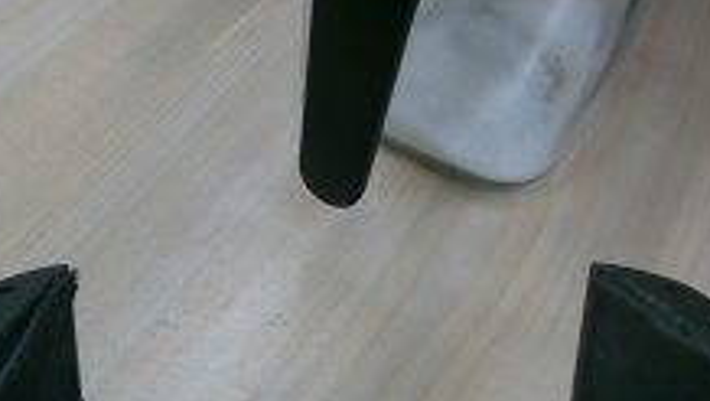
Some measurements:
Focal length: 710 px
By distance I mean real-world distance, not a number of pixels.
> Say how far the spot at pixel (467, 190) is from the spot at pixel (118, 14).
11.6cm.
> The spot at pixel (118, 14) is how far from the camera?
21.1cm.
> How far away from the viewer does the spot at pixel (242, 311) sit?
15.5cm.
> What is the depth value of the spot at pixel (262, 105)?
19.4cm.
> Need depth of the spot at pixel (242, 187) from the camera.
17.6cm.
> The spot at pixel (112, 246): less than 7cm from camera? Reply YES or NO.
NO.
